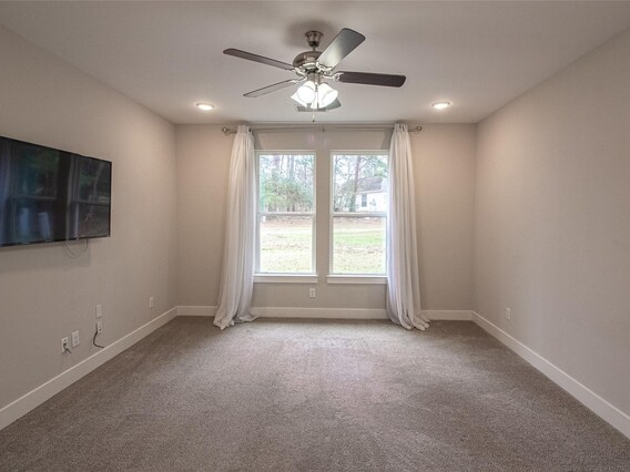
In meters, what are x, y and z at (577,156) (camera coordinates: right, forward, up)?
(1.95, 2.29, 0.59)

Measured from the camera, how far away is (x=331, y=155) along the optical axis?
412 centimetres

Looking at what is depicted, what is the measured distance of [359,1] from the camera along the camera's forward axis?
5.75 feet

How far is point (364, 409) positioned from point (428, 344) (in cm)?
144

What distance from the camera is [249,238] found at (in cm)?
407

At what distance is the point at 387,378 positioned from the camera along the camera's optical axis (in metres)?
2.63

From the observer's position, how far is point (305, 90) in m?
2.15

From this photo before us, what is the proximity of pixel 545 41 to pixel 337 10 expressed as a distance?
142 cm

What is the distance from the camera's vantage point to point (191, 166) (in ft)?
13.8

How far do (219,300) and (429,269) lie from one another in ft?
9.11

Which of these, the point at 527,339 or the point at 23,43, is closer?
the point at 23,43

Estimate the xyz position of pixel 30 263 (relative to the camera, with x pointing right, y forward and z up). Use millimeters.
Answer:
(-1932, 2252, -185)

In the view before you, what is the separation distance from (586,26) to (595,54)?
0.36m

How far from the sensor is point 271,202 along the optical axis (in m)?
4.28

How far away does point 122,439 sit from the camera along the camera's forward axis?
6.39 ft

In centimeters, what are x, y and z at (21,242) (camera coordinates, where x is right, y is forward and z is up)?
(-185, 210, -4)

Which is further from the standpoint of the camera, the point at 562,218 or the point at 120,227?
the point at 120,227

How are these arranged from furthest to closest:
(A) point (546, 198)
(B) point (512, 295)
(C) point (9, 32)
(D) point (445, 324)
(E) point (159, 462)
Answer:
(D) point (445, 324), (B) point (512, 295), (A) point (546, 198), (C) point (9, 32), (E) point (159, 462)

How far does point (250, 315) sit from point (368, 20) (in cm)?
344

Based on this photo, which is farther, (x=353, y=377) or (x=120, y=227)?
(x=120, y=227)

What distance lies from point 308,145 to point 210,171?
1324mm

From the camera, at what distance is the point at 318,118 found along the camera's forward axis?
3.83m

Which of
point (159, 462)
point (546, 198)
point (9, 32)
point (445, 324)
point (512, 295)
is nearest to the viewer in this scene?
point (159, 462)
